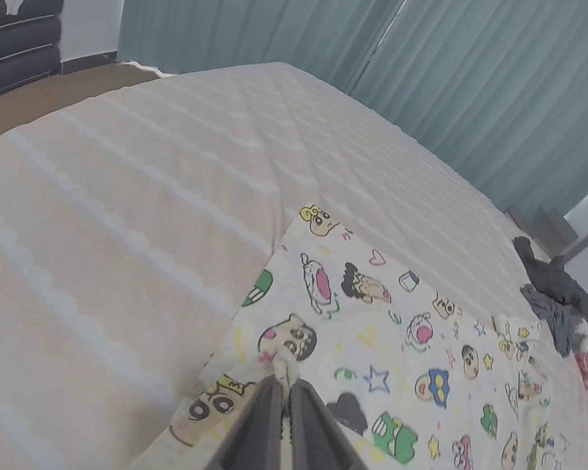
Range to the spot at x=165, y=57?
54.5 inches
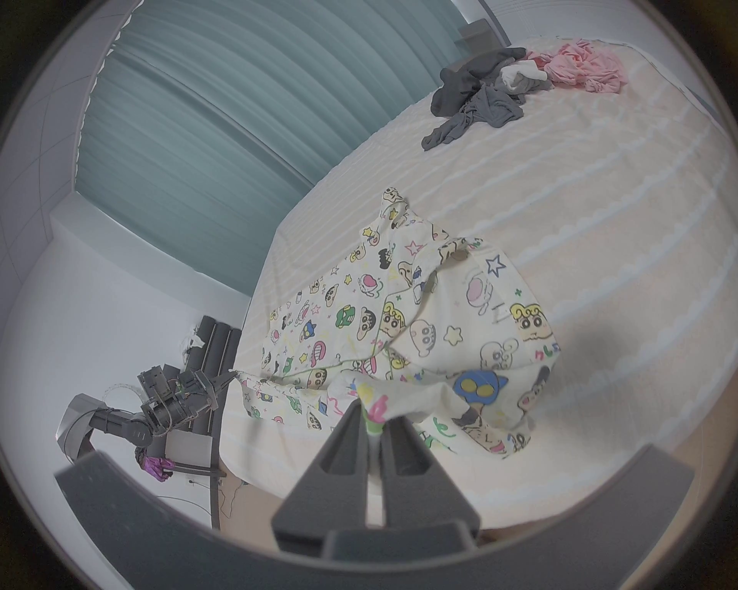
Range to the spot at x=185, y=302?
63.3 inches
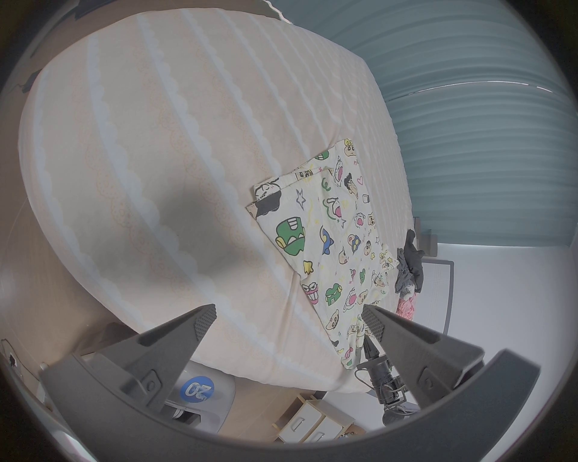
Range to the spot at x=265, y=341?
7.5 inches
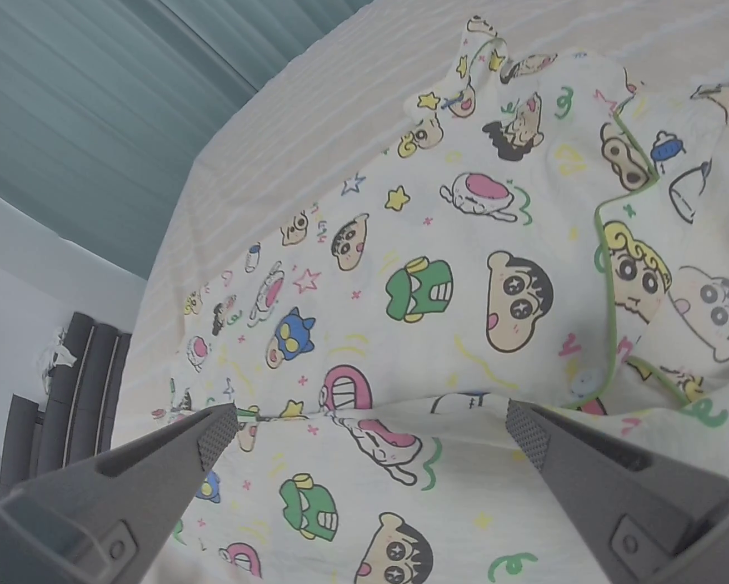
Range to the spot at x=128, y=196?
55.2 inches
